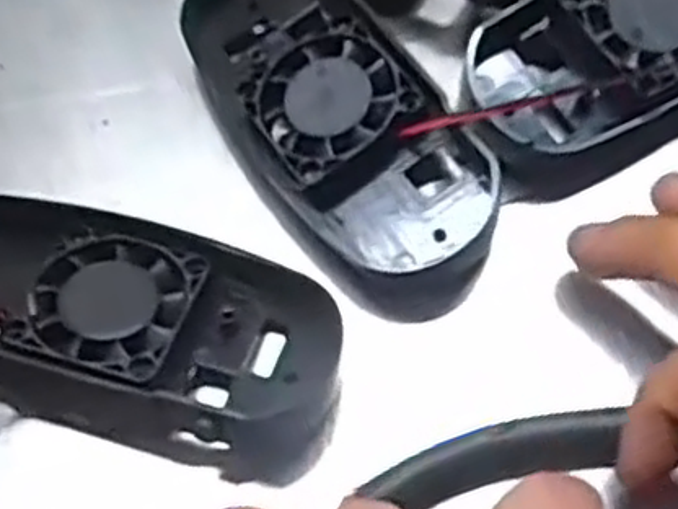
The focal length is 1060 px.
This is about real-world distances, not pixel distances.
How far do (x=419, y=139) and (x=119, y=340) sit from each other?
9.5 centimetres

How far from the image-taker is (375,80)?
284 mm

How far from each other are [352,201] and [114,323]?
0.071m

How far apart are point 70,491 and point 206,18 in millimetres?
138

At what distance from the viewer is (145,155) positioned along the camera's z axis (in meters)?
0.377

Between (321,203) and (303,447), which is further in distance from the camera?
(321,203)

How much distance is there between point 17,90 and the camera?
0.354 metres

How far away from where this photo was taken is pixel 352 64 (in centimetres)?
28.8

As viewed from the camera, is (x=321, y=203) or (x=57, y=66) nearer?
(x=321, y=203)

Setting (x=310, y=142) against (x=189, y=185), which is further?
(x=189, y=185)

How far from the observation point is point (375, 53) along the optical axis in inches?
11.33

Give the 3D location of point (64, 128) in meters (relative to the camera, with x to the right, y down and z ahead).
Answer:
(-0.093, -0.043, 0.362)

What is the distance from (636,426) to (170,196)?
0.683 ft

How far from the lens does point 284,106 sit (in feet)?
0.938

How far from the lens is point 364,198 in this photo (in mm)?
282

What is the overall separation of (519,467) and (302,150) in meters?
0.100

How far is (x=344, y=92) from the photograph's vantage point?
0.284 meters

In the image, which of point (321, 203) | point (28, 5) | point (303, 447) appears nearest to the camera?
point (303, 447)

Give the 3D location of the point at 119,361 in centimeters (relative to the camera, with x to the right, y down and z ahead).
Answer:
(-5.1, 2.5, 24.5)

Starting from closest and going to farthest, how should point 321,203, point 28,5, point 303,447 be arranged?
point 303,447, point 321,203, point 28,5

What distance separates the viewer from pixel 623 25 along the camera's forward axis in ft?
0.962

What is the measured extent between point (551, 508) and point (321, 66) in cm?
14.2

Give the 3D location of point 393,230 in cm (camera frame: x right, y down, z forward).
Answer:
(1.4, -0.6, 27.7)
